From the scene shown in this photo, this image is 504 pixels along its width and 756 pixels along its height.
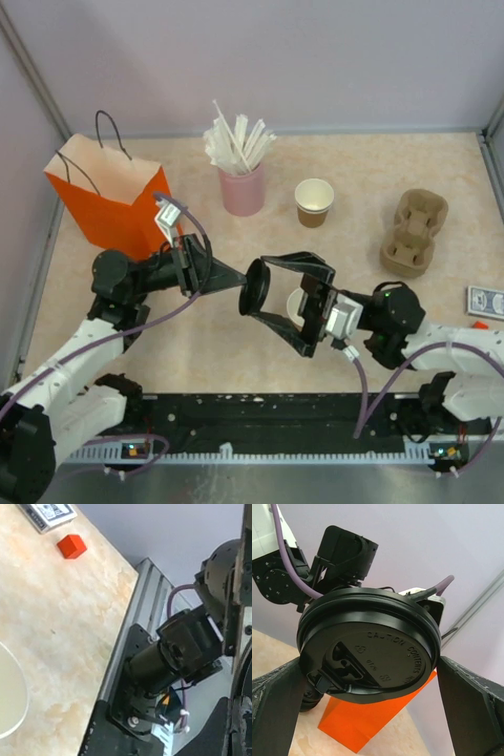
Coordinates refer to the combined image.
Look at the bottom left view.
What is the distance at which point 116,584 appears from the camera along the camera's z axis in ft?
2.383

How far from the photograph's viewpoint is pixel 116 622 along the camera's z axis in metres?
0.672

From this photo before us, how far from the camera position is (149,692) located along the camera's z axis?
0.602 meters

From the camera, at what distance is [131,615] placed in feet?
2.331

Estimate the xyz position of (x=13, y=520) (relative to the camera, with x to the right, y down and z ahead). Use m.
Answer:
(-0.138, -0.139, 0.615)

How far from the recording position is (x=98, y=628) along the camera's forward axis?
0.628 metres

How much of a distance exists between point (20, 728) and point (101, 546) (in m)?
0.393

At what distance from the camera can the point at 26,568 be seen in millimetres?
583

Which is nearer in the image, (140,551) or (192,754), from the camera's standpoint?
(192,754)

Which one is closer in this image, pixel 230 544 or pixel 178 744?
pixel 230 544

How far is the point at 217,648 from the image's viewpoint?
1.723 ft

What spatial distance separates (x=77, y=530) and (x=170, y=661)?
282 millimetres

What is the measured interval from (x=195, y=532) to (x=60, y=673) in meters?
0.421

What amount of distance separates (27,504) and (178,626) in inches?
10.49

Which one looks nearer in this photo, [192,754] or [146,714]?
[192,754]

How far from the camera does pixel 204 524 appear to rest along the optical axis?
0.804 metres

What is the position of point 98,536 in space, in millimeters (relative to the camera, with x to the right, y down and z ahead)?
(-41, -157, 769)

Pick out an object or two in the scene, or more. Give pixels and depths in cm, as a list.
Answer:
- small red block (70, 546): 65.1 cm
